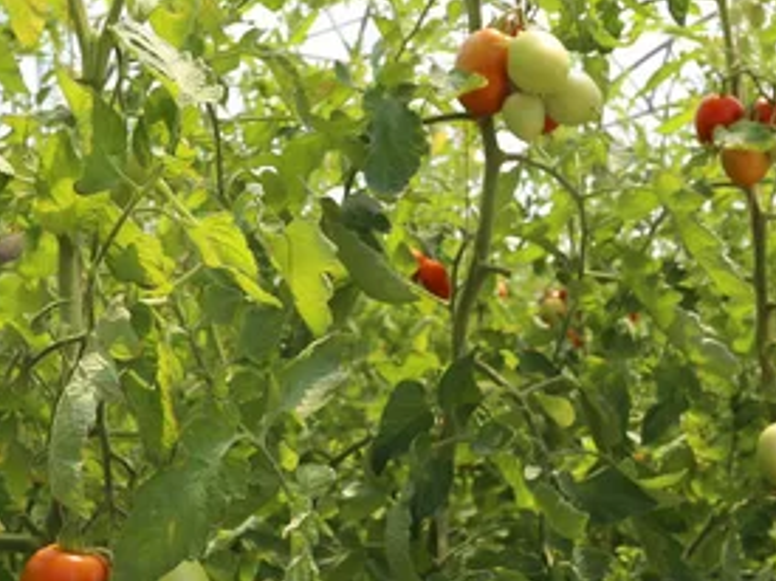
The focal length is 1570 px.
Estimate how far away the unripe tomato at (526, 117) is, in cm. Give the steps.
Endpoints: (523, 93), (523, 141)
Real span ≈ 3.7 cm
Span in the image = 141 − 93 = 48 px
Depth = focal length × real span / span in the image = 1570 × 3.7 / 48 = 121.0 cm
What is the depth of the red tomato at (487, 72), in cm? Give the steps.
Endpoints: (482, 28), (485, 119)
Real span ≈ 7.0 cm
Span in the image = √((485 − 482)² + (119 − 28)²) = 91 px
Depth = focal length × real span / span in the image = 1570 × 7.0 / 91 = 120.8 cm
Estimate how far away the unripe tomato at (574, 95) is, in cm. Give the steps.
Endpoints: (546, 102), (603, 102)
Real span ≈ 4.4 cm
Span in the image = 603 − 546 = 57 px
Depth = focal length × real span / span in the image = 1570 × 4.4 / 57 = 121.2 cm
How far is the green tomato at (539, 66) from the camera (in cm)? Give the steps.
Endpoints: (539, 29), (539, 97)
Real span ≈ 5.2 cm
Span in the image = 97 − 29 = 68 px
Depth = focal length × real span / span in the image = 1570 × 5.2 / 68 = 120.1 cm
